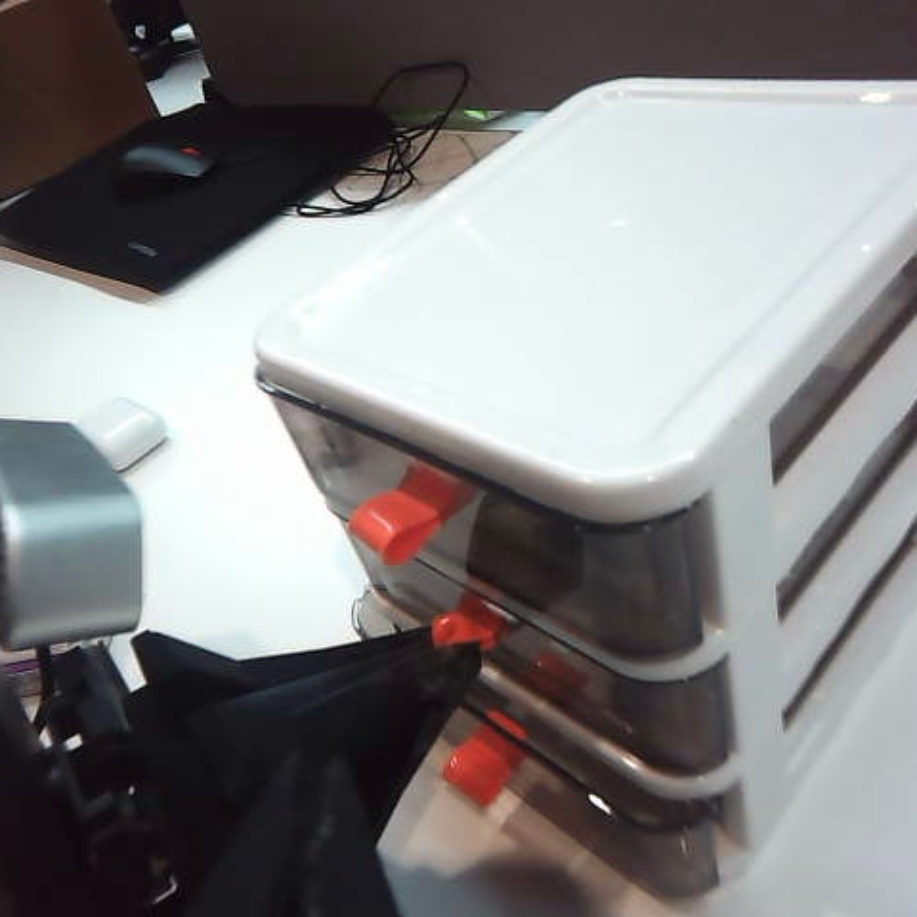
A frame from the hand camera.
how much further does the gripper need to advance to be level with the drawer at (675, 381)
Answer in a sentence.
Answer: The gripper's remaining advance to be level with the drawer at (675, 381) is 9 centimeters.
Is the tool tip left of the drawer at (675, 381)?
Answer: yes
